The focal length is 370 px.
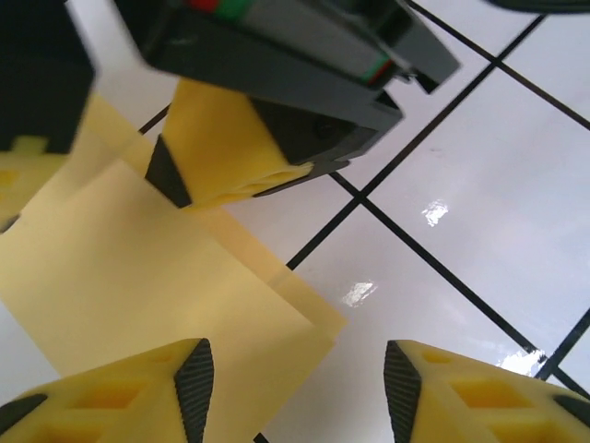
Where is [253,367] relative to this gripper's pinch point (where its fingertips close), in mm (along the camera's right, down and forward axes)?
(-17, 24, 53)

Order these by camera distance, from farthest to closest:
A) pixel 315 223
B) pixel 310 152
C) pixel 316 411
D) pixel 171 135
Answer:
pixel 315 223, pixel 316 411, pixel 171 135, pixel 310 152

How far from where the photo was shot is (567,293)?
0.148m

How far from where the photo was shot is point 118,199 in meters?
0.170

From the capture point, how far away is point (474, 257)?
6.07 inches

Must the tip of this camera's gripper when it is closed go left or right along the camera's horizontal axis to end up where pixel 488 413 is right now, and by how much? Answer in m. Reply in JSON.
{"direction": "right", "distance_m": 0.030}

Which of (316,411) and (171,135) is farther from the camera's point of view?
(316,411)

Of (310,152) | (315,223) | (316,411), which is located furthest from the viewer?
(315,223)

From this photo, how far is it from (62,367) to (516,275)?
0.636ft

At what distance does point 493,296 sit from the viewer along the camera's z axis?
149 millimetres

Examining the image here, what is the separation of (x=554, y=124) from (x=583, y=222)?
0.048 m

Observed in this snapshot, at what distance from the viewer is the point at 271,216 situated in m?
0.164

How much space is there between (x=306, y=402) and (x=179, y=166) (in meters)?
0.101

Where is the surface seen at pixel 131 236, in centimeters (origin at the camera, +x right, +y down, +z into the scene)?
(-7.4, 0.6, 16.5)

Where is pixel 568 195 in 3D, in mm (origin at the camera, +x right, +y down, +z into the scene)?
(121, -13, 159)

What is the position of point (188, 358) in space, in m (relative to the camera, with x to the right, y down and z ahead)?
(-0.022, 0.029, 0.078)

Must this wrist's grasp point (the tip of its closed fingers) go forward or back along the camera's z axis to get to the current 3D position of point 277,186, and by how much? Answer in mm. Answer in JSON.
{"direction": "forward", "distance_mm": 29}

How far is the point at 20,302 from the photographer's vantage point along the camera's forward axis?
0.523 ft

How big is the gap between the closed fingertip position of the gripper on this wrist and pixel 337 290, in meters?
0.063

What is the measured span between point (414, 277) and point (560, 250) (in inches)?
2.50

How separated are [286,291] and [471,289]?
7.7 centimetres

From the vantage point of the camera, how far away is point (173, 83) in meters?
0.186

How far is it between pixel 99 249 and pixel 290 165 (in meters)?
0.115

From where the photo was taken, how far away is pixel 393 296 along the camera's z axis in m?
0.152

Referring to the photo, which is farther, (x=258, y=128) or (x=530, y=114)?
(x=530, y=114)

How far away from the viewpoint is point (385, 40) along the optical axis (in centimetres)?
6.7

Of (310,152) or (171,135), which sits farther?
(171,135)
